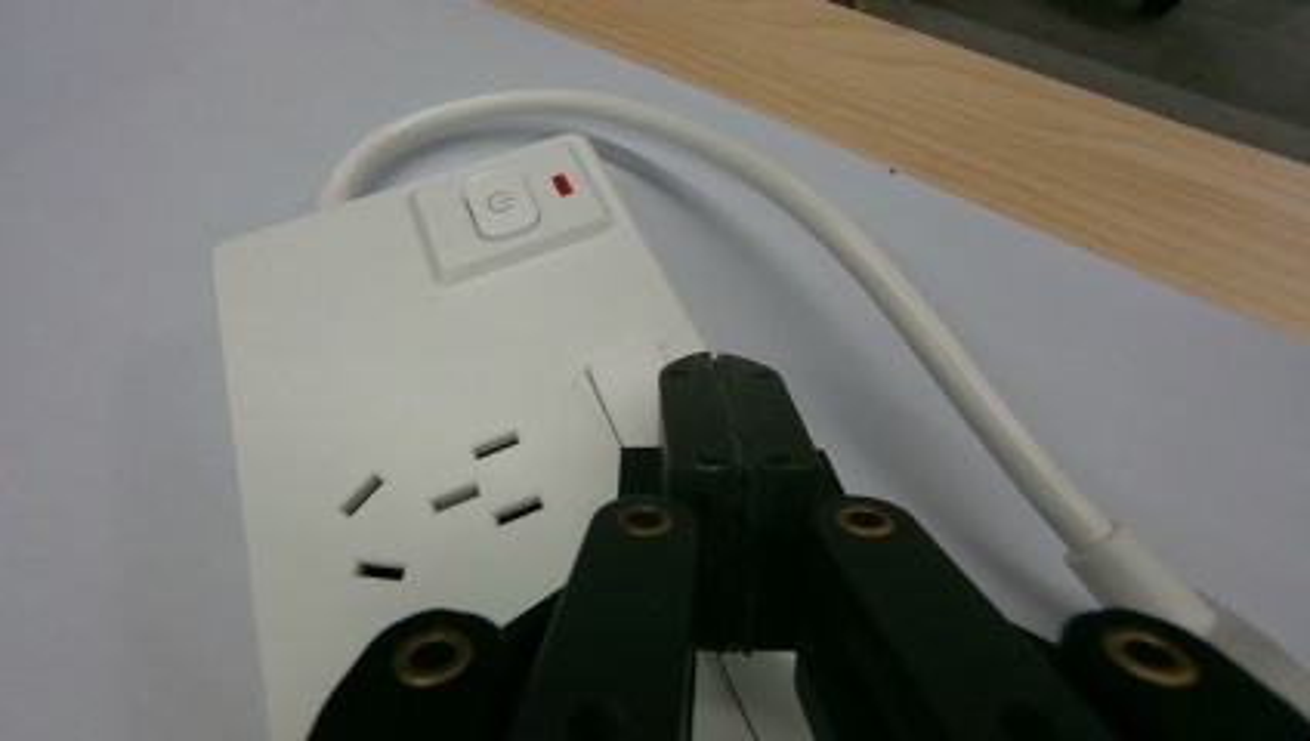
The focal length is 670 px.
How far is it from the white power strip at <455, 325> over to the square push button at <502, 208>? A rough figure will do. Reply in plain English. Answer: My estimate is 3cm.
